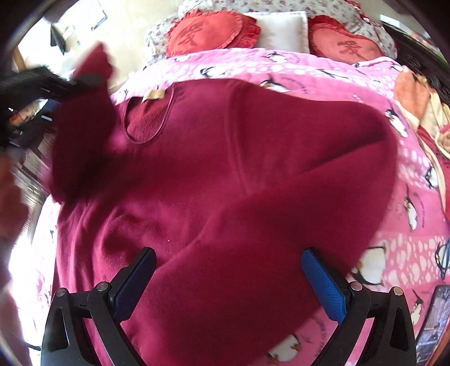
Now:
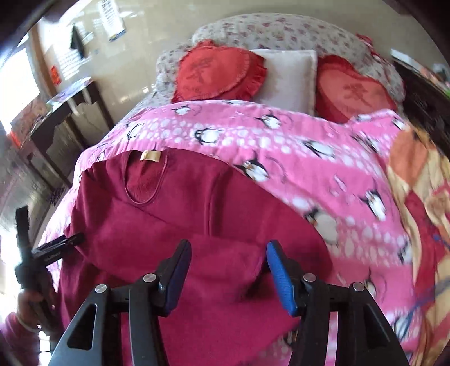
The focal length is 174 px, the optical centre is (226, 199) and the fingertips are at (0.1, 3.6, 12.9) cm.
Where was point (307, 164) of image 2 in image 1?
[324, 83]
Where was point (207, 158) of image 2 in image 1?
[220, 80]
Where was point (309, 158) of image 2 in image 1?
[324, 78]
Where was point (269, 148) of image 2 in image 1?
[282, 71]
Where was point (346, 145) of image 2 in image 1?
[355, 75]
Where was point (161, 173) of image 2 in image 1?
[167, 106]
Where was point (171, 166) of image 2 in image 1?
[179, 96]
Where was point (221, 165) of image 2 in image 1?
[237, 81]
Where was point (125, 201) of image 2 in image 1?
[126, 145]
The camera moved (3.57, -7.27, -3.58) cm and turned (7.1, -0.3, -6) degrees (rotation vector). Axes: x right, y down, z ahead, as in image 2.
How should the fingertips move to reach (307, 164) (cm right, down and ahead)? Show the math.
Match in image 1: (324, 83)
Lens distortion: too large to triangulate
Estimated depth ≈ 22.1 cm
Right of the camera ≈ 11.3 cm
Down from the camera ≈ -5.0 cm
Offset = (right, down, depth) - fingertips = (11.3, -5.0, 22.1) - (0.1, 3.6, 12.9) = (11.2, -8.6, 9.2) cm
If I closed now, would that point be between the fingertips? no
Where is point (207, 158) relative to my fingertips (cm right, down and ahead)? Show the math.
Match in image 1: (220, 80)
Lens distortion: too large to triangulate
Estimated depth ≈ 24.2 cm
Right of the camera ≈ -2.7 cm
Down from the camera ≈ -6.0 cm
Offset = (right, down, depth) - fingertips = (-2.7, -6.0, 24.2) - (0.1, 3.6, 12.9) = (-2.8, -9.6, 11.3) cm
If I closed now, would that point be between the fingertips? no
